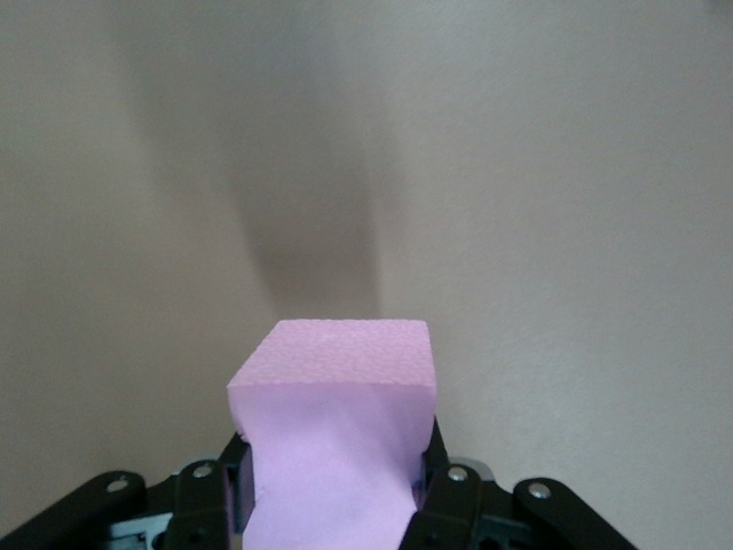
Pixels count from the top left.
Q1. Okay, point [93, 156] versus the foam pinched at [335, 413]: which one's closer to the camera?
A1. the foam pinched at [335, 413]

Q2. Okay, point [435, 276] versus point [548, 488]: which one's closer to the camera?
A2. point [548, 488]

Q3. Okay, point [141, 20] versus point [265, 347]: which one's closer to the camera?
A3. point [265, 347]

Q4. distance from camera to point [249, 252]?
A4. approx. 26.9cm

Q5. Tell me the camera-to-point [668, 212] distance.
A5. approx. 24.0cm

